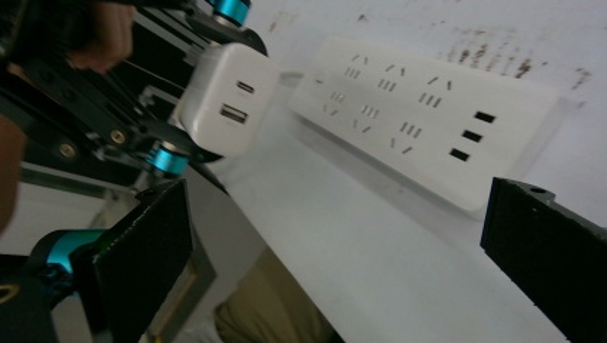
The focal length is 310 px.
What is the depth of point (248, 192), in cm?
36.9
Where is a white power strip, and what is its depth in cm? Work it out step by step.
Location: (455, 123)
Endpoints: (391, 166), (452, 64)
Apparent size = sqrt((452 - 391)^2 + (166 - 64)^2) = 119 px
Real size: about 8.5 cm
Distance from the camera = focal length * real size / apparent size = 310 * 8.5 / 119 = 22.1 cm
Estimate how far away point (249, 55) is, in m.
0.129
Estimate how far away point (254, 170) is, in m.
0.373
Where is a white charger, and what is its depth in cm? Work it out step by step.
Location: (222, 106)
Endpoints: (203, 148), (250, 47)
Apparent size = sqrt((250 - 203)^2 + (148 - 47)^2) = 111 px
Real size: about 4.7 cm
Distance from the camera = focal length * real size / apparent size = 310 * 4.7 / 111 = 13.1 cm
